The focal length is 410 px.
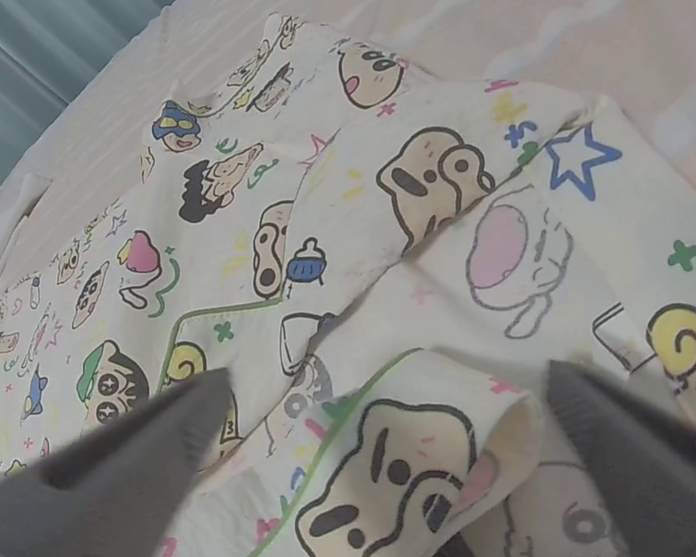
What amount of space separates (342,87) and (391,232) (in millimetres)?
84

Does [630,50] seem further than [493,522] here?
Yes

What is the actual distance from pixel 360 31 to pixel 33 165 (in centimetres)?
114.0

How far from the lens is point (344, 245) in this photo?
15.0cm

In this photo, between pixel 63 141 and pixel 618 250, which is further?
pixel 63 141

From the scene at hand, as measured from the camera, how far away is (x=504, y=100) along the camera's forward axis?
0.126 m

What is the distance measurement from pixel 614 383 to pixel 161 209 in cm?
23.6

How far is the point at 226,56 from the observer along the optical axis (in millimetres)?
371

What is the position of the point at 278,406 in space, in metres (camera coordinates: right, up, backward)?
(-0.026, -0.048, -0.156)

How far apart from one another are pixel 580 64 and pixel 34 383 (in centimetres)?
41.5

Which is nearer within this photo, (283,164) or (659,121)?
(659,121)

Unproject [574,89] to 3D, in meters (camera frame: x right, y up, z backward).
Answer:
(0.084, 0.066, -0.128)

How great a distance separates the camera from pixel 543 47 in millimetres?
144

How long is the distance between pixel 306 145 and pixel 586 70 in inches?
5.16

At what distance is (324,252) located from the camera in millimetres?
156

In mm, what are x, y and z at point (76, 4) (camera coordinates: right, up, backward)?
(-1000, 893, -1097)

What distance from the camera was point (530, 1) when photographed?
0.160 meters

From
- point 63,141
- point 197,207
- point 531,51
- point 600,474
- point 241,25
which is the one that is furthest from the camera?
point 63,141

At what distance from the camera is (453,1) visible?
19.5cm

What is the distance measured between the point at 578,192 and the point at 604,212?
10 mm

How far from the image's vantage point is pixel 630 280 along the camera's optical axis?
0.304ft

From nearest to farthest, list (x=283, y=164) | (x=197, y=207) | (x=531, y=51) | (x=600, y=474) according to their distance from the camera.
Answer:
(x=600, y=474), (x=531, y=51), (x=283, y=164), (x=197, y=207)

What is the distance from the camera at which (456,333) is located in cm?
12.3
